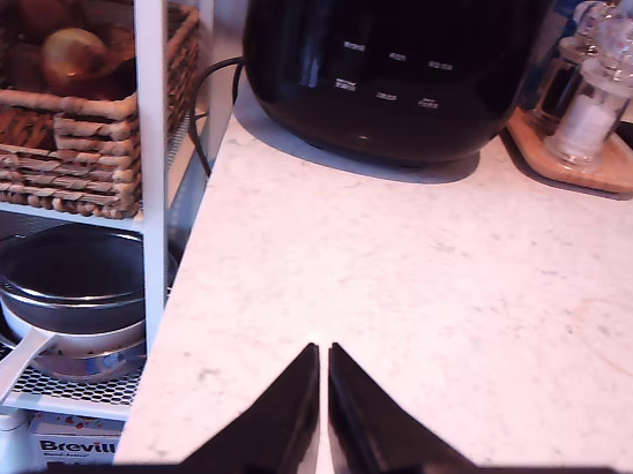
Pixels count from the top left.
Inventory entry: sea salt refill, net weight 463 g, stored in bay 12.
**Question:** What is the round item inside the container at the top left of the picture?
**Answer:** An onion

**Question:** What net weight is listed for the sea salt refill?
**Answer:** 463 g

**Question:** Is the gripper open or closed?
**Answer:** Closed, or very nearly

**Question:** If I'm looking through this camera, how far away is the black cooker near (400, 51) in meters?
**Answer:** Close to 0.37m.

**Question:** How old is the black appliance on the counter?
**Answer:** Can't tell from the photo

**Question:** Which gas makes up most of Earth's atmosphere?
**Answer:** Nitrogen

